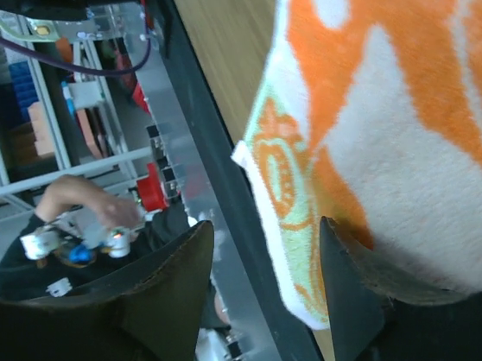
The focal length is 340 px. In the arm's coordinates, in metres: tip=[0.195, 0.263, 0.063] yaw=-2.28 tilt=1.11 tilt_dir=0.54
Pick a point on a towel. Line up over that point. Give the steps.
Towel: at (400, 125)
Spot straight below the gripper: (319, 207)
Gap right in the image ≈ 0.037 m
Gap up in the image ≈ 0.055 m
Image right, in the arm's axes = (cos(yaw), sin(yaw)) = (cos(-2.28), sin(-2.28)) = (-0.651, -0.759)
Image up, in the arm's axes = (-sin(yaw), cos(yaw)) = (0.759, -0.651)
Move = gap right · image right + gap up · image up = 0.037 · (-0.651, -0.759) + 0.055 · (0.759, -0.651) = (0.018, -0.064) m
New position = tip + move = (0.195, 0.263) + (0.018, -0.064) = (0.213, 0.199) m
Length of the move = √(0.018² + (-0.064)²) = 0.066 m
Lined up to begin with (within 0.02 m)? 0.066 ≥ 0.02, so no
